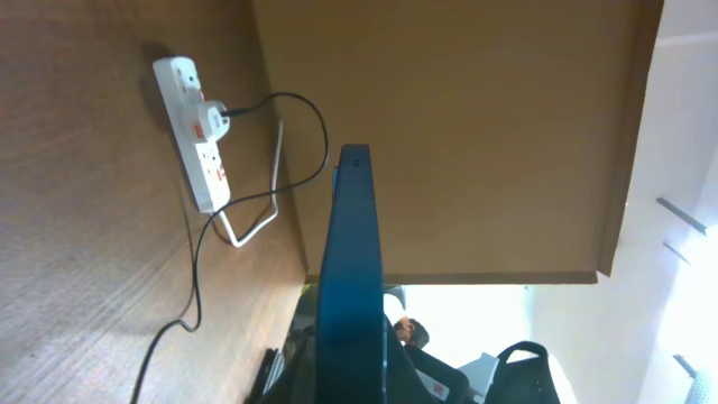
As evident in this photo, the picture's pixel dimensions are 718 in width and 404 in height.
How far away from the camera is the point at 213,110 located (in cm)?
46.2

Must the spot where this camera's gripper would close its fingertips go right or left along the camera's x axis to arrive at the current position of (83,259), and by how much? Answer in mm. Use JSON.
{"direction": "left", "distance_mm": 247}

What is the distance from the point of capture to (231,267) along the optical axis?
1.955 ft

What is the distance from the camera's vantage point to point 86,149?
33.6 centimetres

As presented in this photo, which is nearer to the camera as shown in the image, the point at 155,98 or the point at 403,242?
the point at 155,98

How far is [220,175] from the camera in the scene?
0.529 meters

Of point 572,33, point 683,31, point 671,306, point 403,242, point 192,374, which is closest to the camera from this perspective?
point 192,374

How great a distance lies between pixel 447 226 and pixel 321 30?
0.555 metres

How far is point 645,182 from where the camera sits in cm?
236.0

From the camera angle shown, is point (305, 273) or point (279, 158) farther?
point (305, 273)

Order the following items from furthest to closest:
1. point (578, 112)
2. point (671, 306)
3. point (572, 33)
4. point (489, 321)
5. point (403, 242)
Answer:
1. point (489, 321)
2. point (671, 306)
3. point (403, 242)
4. point (578, 112)
5. point (572, 33)

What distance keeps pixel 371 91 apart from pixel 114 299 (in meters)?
0.640

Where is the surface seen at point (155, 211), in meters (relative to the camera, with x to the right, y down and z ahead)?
(-0.238, 0.010, 0.422)

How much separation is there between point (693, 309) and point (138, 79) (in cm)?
352.2

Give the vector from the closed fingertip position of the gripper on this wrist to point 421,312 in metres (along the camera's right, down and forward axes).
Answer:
(0.570, 0.983, 3.282)

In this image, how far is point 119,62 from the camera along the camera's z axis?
1.265 feet

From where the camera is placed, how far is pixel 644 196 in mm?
2401

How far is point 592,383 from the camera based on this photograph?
3.207 metres

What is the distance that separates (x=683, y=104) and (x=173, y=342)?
2.841 m

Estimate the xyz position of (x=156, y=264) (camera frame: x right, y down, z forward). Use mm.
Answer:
(-234, 71, 417)

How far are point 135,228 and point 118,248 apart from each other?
31 millimetres

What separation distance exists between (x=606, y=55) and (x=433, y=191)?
1.519 ft

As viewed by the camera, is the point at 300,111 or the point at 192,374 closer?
the point at 192,374

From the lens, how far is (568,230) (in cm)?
92.7

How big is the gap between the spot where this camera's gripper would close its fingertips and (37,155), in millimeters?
332

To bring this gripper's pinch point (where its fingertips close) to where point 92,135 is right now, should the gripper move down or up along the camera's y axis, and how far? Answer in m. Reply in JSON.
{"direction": "up", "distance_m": 0.098}

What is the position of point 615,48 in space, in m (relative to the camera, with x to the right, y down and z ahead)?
(0.533, -0.322, 0.753)
